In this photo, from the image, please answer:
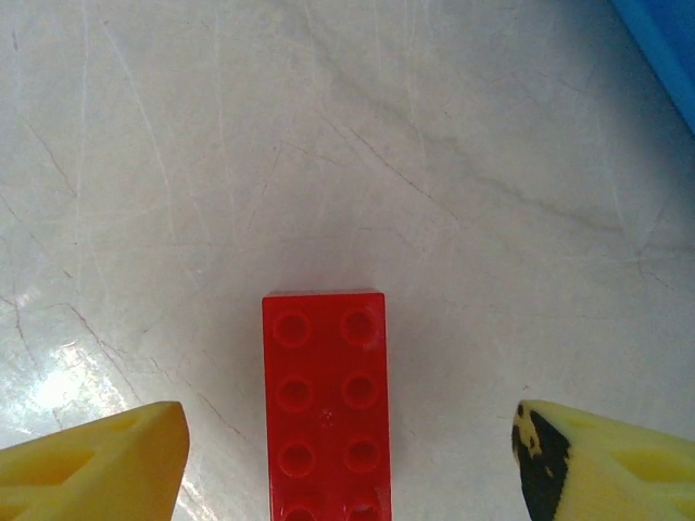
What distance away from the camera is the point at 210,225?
126mm

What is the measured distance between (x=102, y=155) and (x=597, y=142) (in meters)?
0.15

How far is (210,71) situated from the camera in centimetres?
12.5

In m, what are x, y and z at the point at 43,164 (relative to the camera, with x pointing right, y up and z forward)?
(-0.086, 0.028, 0.122)

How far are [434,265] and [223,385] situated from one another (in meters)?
0.07

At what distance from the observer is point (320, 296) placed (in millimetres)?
109

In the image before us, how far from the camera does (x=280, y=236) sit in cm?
12.7

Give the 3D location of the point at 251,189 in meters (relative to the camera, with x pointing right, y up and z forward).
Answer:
(-0.027, 0.021, 0.126)

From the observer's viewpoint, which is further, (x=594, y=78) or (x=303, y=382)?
(x=594, y=78)

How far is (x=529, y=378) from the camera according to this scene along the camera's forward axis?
5.20 inches

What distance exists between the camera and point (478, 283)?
0.13 metres

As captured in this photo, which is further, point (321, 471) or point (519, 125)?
point (519, 125)

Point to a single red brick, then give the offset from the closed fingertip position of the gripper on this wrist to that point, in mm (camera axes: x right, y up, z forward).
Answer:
[324, 402], offset (-6, -1, 17)

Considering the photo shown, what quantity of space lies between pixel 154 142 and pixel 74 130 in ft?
0.08

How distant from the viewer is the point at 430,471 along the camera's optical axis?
5.14 inches

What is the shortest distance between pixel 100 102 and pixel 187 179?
0.03 m

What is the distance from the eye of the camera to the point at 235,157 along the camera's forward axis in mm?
126
